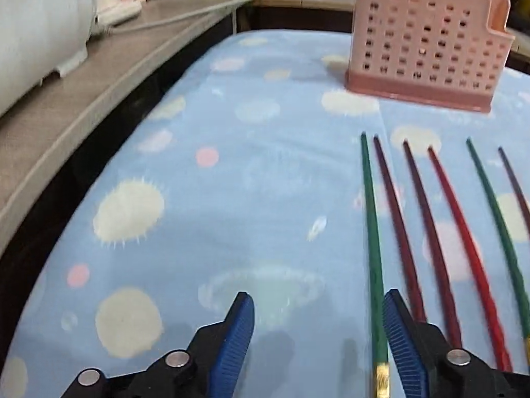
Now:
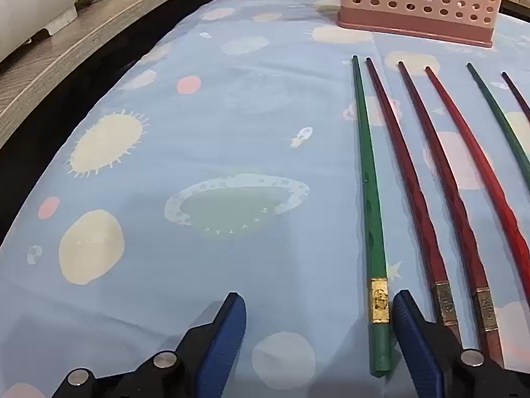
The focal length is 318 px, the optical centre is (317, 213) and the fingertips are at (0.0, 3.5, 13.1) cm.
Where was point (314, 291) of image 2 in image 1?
[331, 374]
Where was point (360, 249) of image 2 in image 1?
[368, 340]
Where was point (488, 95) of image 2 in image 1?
[483, 176]
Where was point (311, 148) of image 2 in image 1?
[326, 240]
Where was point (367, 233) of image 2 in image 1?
[373, 326]
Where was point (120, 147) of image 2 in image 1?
[145, 220]
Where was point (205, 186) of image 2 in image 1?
[235, 275]
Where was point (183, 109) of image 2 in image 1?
[204, 185]
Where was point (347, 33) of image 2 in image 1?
[355, 101]
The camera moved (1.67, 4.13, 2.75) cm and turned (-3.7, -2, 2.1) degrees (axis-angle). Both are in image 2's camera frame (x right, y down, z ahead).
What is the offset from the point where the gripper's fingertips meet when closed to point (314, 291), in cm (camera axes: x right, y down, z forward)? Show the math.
In image 1: (331, 374)
Lens distortion: too large to triangulate
Depth: about 12.8 cm
Right of the camera = (x - centre x) * depth / focal length = (314 - 317) * 12.8 / 318 = -0.1 cm
Down from the camera = (y - centre y) * depth / focal length = (291 - 213) * 12.8 / 318 = 3.1 cm
From the fingertips = (right, down, depth) - fingertips = (-0.1, 3.1, 12.8) - (0.0, 3.5, 13.1) = (-0.1, -0.4, -0.3) cm
Between the fingers? yes
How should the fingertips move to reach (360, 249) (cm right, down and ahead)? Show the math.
In image 1: (368, 340)
Lens distortion: too large to triangulate
Depth: about 14.0 cm
Right of the camera = (x - centre x) * depth / focal length = (360 - 317) * 14.0 / 318 = 1.9 cm
Down from the camera = (y - centre y) * depth / focal length = (249 - 213) * 14.0 / 318 = 1.6 cm
From the fingertips = (right, down, depth) - fingertips = (1.9, 1.6, 14.0) - (0.0, 3.5, 13.1) = (1.9, -1.9, 0.9) cm
Between the fingers? maybe
